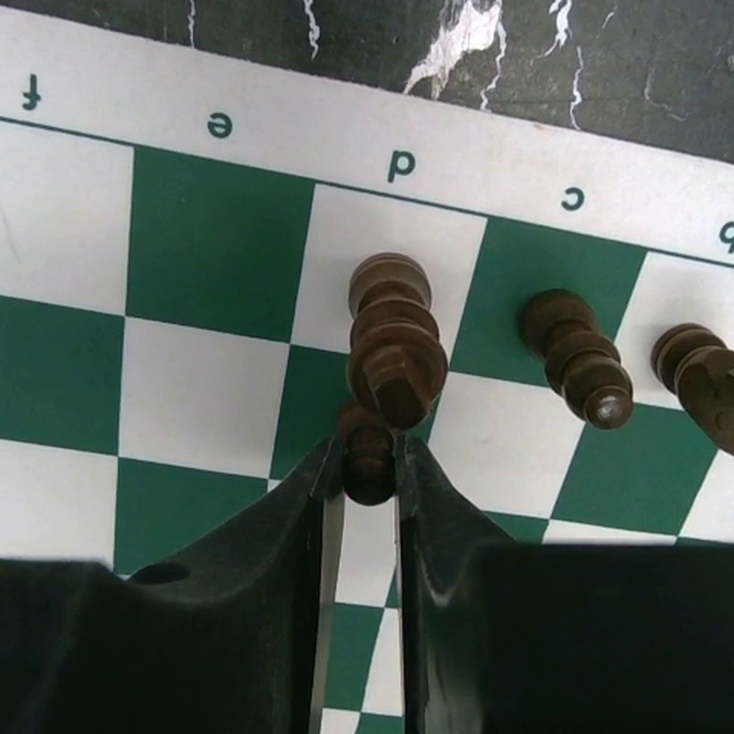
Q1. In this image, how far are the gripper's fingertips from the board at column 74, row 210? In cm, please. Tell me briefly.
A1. My estimate: 8.0 cm.

